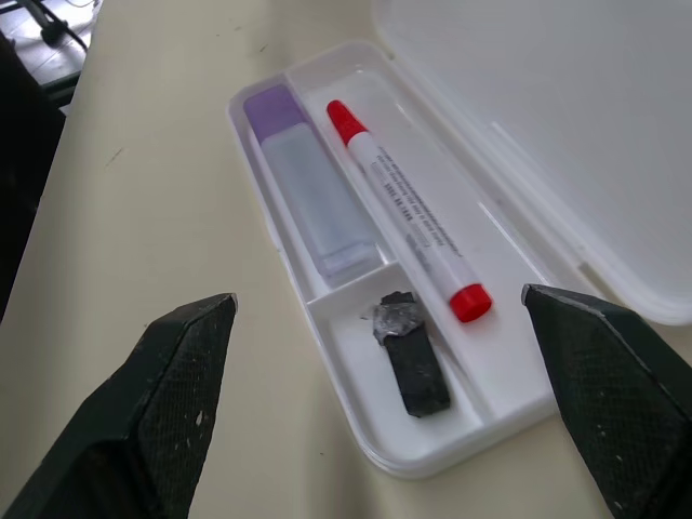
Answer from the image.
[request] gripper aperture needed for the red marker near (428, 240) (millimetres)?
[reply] 14 millimetres
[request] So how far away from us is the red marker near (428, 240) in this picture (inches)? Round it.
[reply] 6 inches
